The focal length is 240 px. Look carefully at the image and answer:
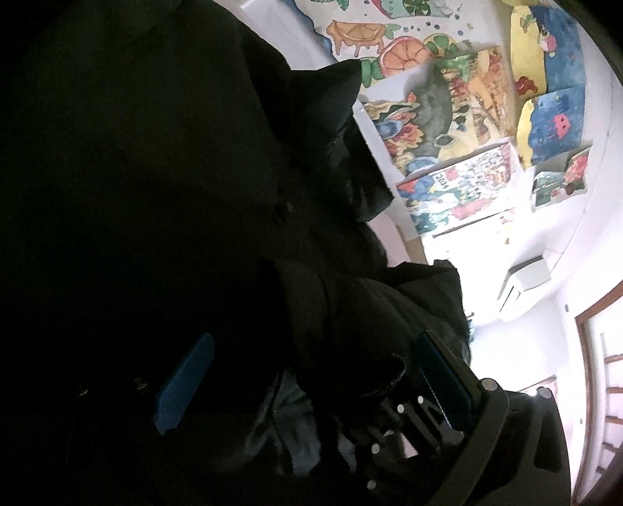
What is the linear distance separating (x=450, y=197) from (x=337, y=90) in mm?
600

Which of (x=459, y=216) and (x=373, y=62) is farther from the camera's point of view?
(x=459, y=216)

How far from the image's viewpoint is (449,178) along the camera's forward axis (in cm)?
56.6

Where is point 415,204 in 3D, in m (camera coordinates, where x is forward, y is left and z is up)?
(0.674, -0.319, 0.181)

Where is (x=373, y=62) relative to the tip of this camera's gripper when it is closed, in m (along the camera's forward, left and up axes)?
(0.181, -0.112, 0.403)

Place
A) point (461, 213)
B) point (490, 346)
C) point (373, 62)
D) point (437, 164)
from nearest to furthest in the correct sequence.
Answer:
point (373, 62)
point (437, 164)
point (461, 213)
point (490, 346)

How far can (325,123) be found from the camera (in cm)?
21.6

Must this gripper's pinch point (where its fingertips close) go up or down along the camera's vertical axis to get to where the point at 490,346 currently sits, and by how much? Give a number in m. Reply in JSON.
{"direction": "down", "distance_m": 0.624}

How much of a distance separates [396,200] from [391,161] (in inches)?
6.05

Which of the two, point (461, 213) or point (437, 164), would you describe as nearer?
point (437, 164)

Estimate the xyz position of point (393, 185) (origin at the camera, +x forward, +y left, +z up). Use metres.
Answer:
(0.616, -0.227, 0.215)

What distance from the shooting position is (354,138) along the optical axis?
11.84 inches

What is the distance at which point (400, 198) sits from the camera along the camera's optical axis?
2.157 ft

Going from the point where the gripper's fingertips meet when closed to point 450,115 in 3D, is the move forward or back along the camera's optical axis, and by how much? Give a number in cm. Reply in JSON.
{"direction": "forward", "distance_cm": 25.8}

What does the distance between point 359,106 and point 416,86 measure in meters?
0.13

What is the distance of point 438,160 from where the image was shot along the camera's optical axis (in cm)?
51.5

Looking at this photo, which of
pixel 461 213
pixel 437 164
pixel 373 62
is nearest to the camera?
pixel 373 62

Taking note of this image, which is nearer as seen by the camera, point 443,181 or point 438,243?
point 443,181

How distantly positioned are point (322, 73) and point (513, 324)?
206.1 centimetres

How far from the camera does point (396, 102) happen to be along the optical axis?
1.282ft

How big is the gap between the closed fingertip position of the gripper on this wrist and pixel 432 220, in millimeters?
760

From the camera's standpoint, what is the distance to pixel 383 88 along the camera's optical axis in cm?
36.4

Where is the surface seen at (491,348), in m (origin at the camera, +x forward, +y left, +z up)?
(1.393, -1.407, -0.678)

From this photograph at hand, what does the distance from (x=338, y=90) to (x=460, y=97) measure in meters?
0.37

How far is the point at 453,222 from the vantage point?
2.443 feet

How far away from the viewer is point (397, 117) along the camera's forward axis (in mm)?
424

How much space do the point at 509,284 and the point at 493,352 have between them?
0.66 metres
